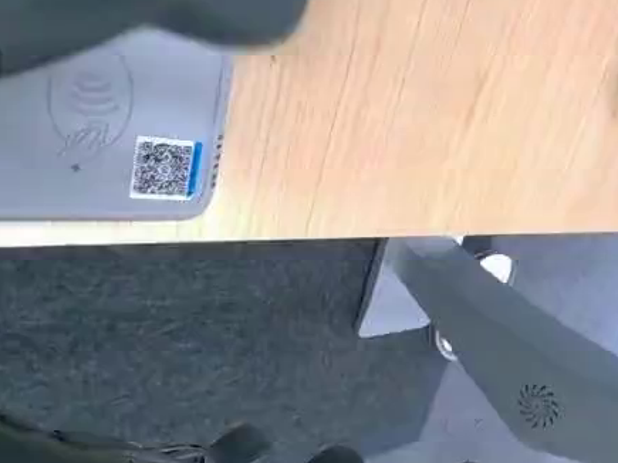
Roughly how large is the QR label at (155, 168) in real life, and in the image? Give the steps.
Physical size ≈ 2.3 cm
Edges: (133, 166), (197, 173)
Size in the image = √((197 - 133)² + (173 - 166)²) = 64 px
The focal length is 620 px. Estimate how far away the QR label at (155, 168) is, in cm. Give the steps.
Depth = focal length · physical size / size in the image = 620 · 2.3 / 64 = 22.3 cm
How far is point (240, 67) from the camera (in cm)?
24.9
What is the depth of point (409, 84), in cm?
30.9
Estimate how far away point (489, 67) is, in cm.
33.8
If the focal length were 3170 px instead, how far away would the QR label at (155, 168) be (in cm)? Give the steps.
Depth = focal length · physical size / size in the image = 3170 · 2.3 / 64 = 113.9 cm
